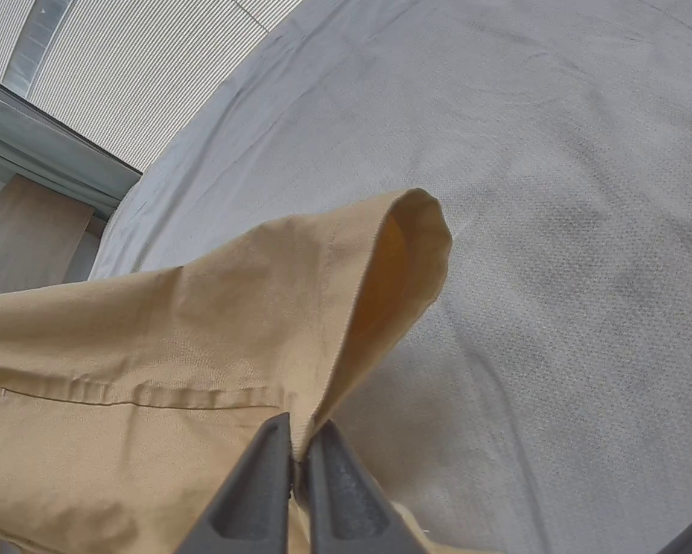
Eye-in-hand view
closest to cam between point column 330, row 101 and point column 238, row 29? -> The closer one is point column 330, row 101.
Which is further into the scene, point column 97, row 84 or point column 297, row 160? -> That's point column 97, row 84.
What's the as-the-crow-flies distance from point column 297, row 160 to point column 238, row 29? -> It comes to 942 mm.
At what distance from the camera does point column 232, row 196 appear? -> The depth is 373 mm.
